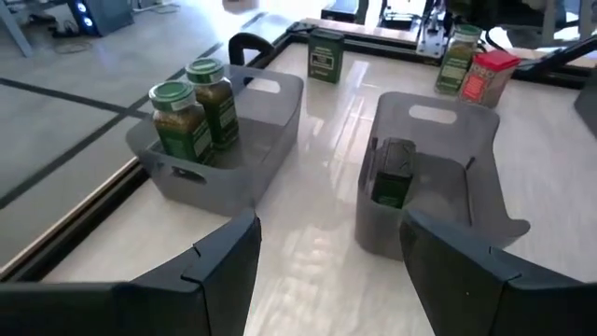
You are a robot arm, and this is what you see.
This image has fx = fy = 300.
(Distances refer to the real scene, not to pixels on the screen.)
Quick check: how far is point (x=251, y=230) from point (x=340, y=193)?
=> Straight line: 0.286 m.
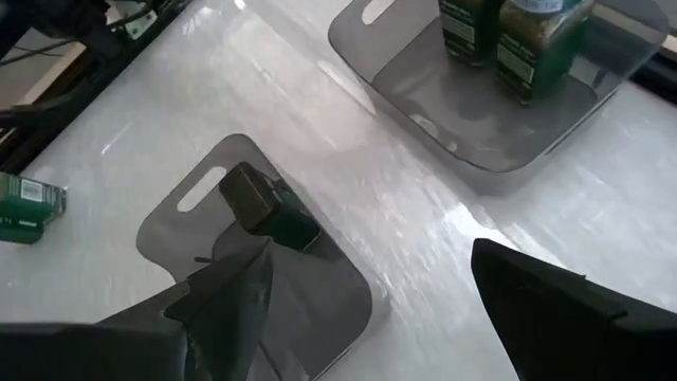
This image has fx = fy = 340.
Quick check: how far is point (x=33, y=276) from point (x=65, y=315)?
=> Straight line: 0.101 m.
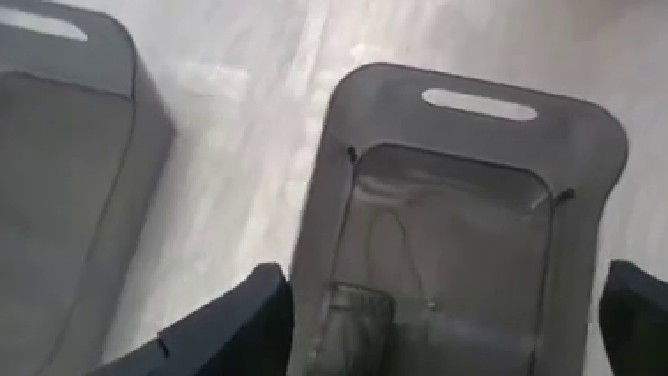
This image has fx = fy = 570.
Quick check: how far is point (x=207, y=147) from point (x=145, y=233)?
=> Straight line: 0.061 m.
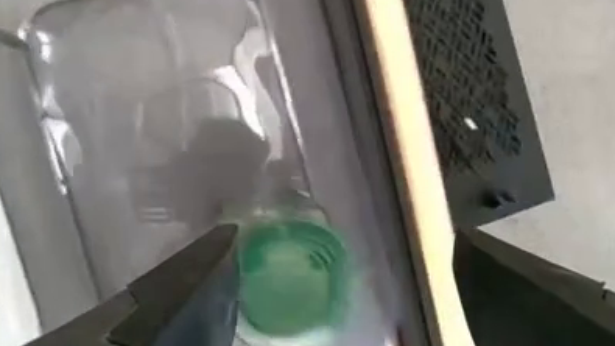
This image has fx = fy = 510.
Quick check: how far is point (x=366, y=13) from point (x=452, y=111)?
=> Straight line: 0.328 m.
